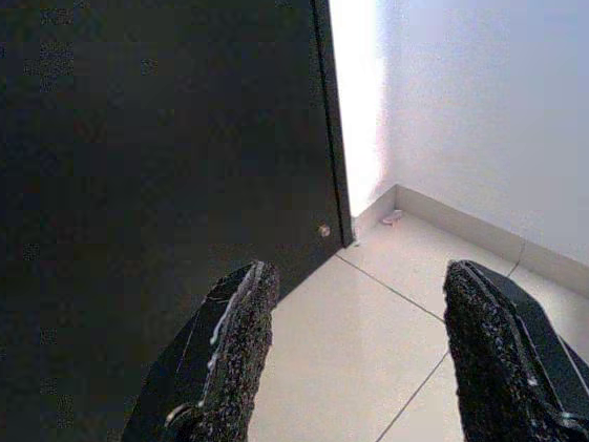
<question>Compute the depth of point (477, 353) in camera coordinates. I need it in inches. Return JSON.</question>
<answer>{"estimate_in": 3.3}</answer>
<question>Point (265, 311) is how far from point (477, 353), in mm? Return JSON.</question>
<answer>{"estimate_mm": 49}</answer>
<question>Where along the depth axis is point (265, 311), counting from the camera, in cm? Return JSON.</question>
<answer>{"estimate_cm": 10.6}</answer>
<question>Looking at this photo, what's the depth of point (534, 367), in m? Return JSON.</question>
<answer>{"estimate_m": 0.068}</answer>
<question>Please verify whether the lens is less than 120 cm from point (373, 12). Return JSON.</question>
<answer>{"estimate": true}</answer>
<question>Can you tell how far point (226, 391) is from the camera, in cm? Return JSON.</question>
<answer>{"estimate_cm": 7.5}</answer>
